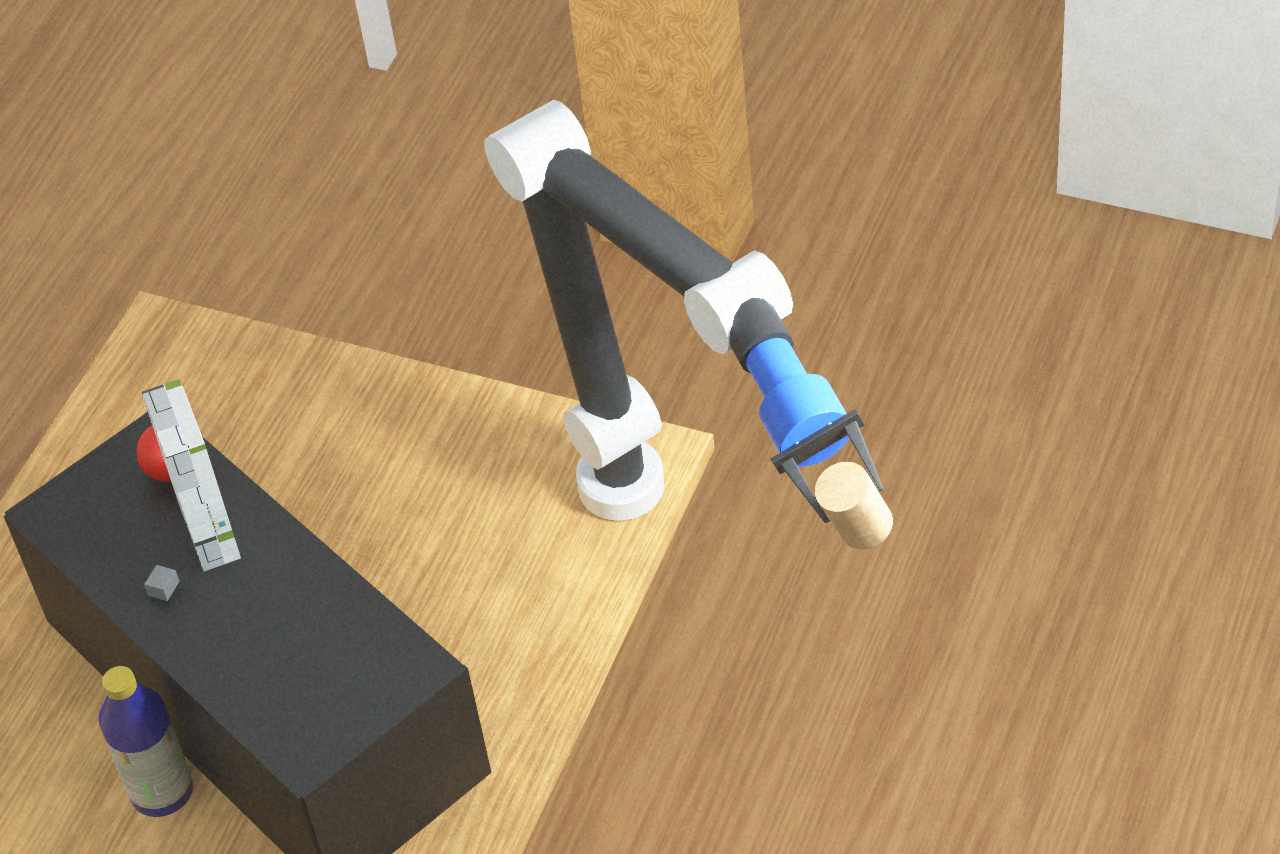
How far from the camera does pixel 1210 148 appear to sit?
397.6 cm

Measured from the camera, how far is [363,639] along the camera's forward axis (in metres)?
2.657

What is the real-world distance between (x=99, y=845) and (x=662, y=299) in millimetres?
1577

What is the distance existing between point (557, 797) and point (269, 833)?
0.878 meters

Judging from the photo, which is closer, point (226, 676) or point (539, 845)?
point (226, 676)

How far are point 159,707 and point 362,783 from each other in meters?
0.222

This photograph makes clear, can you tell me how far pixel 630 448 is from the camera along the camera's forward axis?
9.468 ft

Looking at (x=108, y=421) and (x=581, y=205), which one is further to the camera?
(x=108, y=421)

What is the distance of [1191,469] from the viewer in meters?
3.811

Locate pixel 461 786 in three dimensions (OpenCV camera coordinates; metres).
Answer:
(-0.175, 0.352, 2.736)

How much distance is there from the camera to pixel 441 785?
270.8 cm

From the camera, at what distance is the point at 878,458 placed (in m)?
3.869

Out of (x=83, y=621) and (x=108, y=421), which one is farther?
(x=108, y=421)

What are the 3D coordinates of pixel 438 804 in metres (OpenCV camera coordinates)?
(-0.196, 0.368, 2.724)

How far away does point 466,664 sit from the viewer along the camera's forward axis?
2.850 meters

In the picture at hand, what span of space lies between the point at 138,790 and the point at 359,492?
44.0 cm

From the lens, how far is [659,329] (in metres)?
4.056
